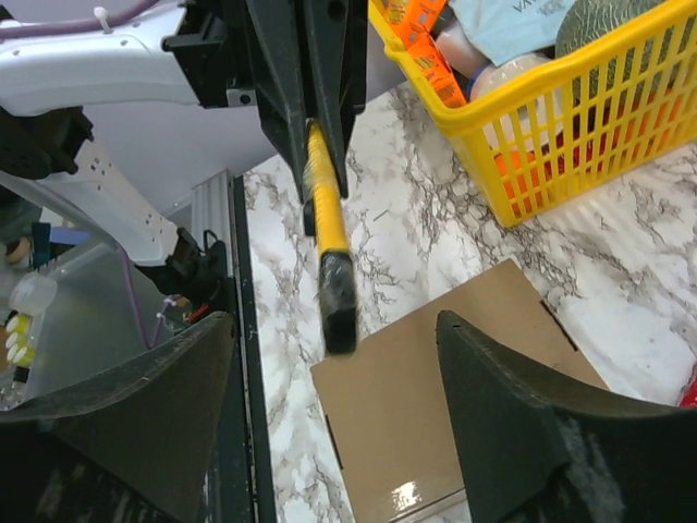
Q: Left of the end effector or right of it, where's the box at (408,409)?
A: Right.
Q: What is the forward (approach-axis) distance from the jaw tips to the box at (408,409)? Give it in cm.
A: 8.4 cm.
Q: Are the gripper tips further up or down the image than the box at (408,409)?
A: Up.
